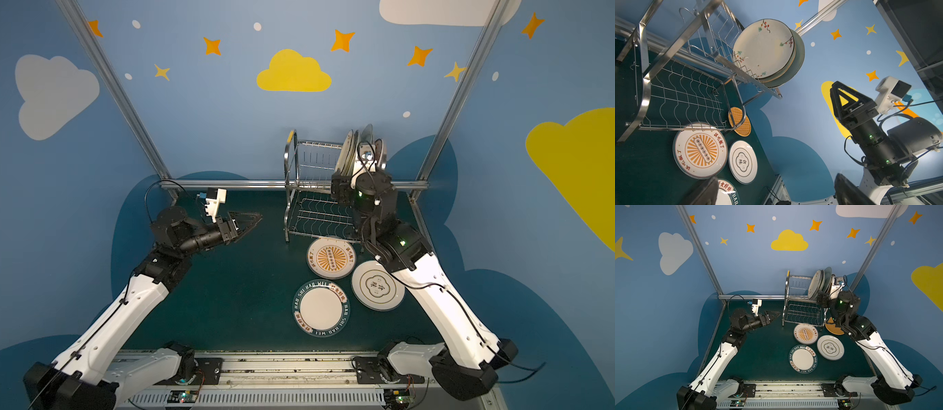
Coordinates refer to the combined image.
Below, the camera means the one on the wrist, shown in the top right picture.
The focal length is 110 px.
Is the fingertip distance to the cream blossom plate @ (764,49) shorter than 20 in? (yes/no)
yes
